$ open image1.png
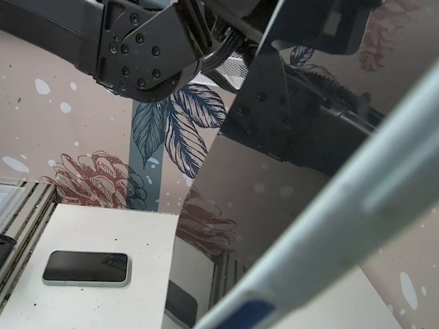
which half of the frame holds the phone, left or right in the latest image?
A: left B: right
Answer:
A
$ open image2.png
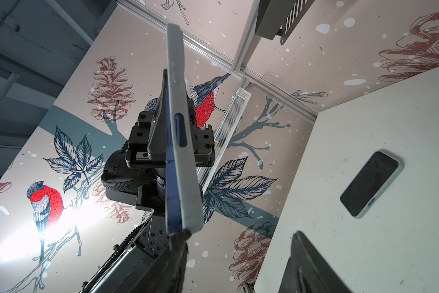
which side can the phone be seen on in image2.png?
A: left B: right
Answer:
B
